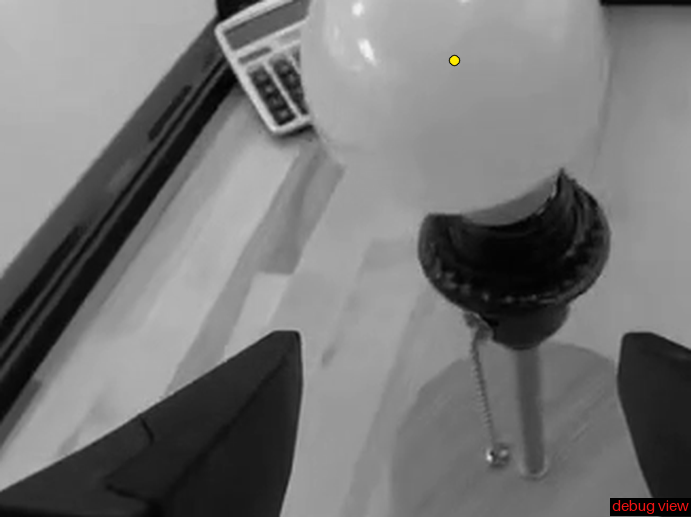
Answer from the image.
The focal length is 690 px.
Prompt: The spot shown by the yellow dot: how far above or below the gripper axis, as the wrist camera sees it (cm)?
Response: up: 4.4

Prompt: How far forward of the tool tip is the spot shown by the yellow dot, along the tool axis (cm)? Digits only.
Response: 2.6

